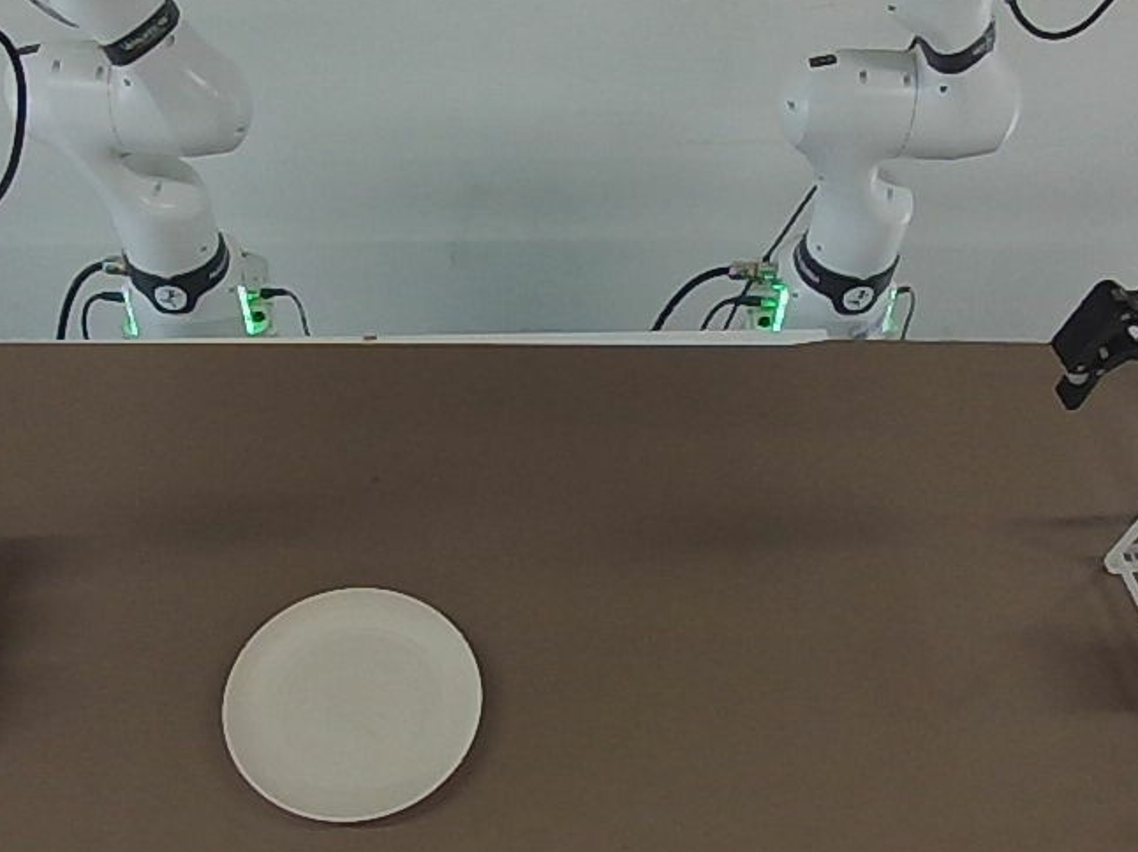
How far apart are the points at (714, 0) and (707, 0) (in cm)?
1.0
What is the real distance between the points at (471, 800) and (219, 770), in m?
0.218
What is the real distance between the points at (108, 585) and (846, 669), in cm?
70.6
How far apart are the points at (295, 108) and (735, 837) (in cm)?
132.4
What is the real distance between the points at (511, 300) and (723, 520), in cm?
105.0
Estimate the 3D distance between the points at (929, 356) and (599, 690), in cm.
58.9
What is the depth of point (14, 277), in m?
1.931
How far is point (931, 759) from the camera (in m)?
0.948
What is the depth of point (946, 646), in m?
1.015
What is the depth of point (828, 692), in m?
0.990
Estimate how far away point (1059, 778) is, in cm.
94.3
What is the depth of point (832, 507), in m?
1.115
